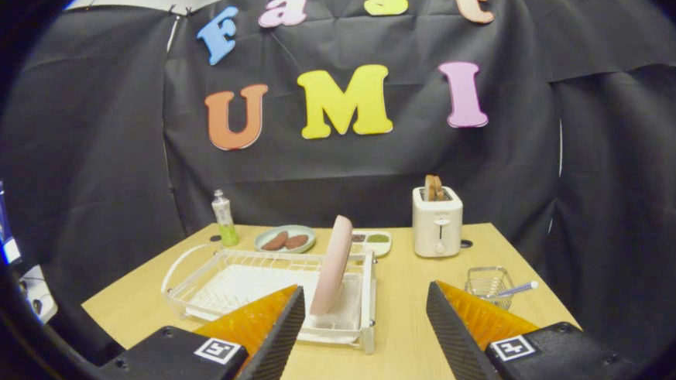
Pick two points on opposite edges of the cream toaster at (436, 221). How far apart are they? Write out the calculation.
Actual size: about 12.6 cm
Edges: (412, 222), (461, 220)
Size in the image = sqrt((461 - 412)^2 + (222 - 220)^2) = 49 px
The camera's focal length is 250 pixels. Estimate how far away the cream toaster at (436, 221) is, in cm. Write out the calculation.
Distance from the camera = focal length * actual size / size in the image = 250 * 12.6 / 49 = 64.3 cm
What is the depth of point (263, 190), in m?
0.963
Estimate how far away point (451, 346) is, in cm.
8.8
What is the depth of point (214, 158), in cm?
93.4
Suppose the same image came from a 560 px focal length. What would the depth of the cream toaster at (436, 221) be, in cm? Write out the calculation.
Distance from the camera = focal length * actual size / size in the image = 560 * 12.6 / 49 = 144.0 cm
